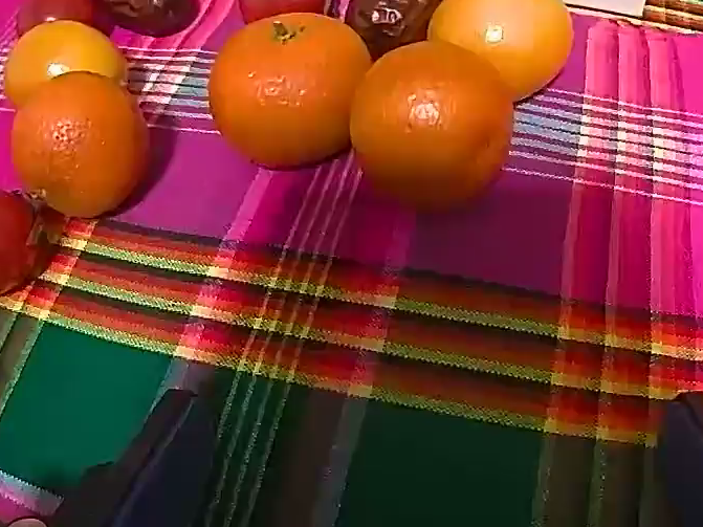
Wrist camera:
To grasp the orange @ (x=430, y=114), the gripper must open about 33 millimeters.
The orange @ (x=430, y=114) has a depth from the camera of 127 millimeters.
